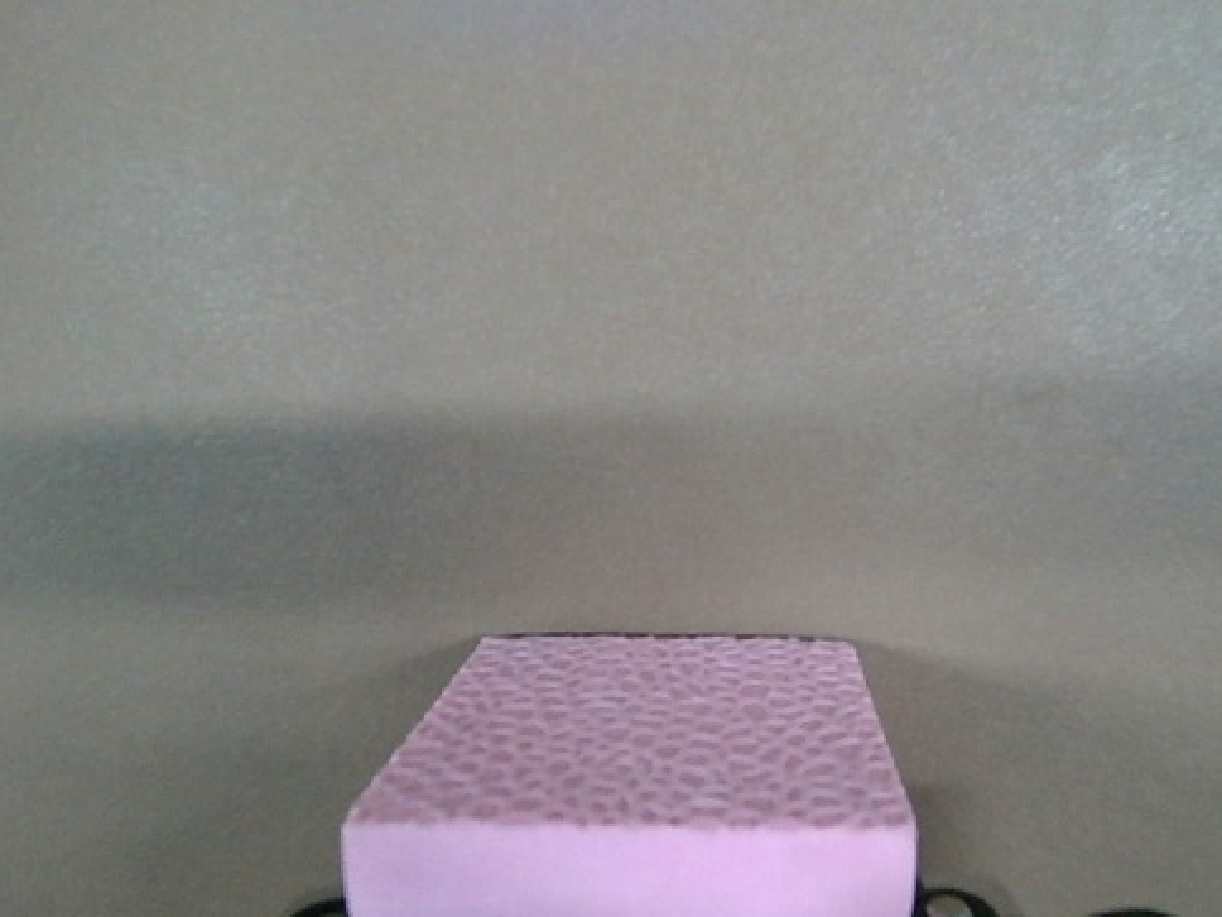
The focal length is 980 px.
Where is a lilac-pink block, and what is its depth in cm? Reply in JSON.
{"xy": [619, 799], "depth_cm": 10.3}
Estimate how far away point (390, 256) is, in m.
0.156
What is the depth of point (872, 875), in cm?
10.1
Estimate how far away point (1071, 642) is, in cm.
15.9
